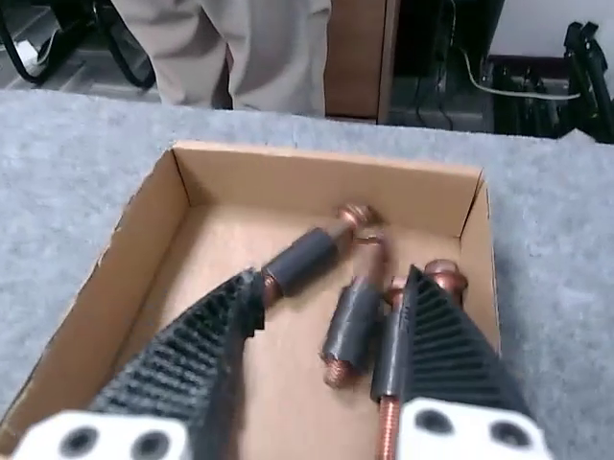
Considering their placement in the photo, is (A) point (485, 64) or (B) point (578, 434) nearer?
(B) point (578, 434)

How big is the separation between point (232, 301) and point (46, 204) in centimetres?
21.1

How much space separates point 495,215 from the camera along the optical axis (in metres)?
0.232

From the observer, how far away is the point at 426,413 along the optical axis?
7.9cm

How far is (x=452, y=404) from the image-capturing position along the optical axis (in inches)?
3.16

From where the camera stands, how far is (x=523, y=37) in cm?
123.4

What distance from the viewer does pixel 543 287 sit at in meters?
0.202

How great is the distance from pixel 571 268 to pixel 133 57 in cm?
156.5

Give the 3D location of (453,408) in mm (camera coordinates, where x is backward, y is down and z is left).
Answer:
(-79, 34, -27)

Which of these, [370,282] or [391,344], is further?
[370,282]

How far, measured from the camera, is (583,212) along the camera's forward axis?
225mm

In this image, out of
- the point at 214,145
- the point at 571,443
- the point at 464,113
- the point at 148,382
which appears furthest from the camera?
the point at 464,113

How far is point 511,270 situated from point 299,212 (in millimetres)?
109

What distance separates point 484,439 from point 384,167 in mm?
147

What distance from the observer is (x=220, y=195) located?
24.2 centimetres

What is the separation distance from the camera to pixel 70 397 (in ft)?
0.561

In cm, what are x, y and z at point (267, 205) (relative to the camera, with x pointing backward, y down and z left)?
(-24.0, -0.9, 2.0)

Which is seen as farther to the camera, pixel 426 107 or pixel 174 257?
pixel 426 107

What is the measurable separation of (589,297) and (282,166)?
155mm

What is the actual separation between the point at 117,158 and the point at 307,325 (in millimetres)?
177

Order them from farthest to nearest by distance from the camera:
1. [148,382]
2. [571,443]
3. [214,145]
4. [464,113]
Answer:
[464,113] → [214,145] → [571,443] → [148,382]

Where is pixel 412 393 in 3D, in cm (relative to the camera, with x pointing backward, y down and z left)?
(-8.7, 3.4, -2.2)

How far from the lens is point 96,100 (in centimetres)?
33.2
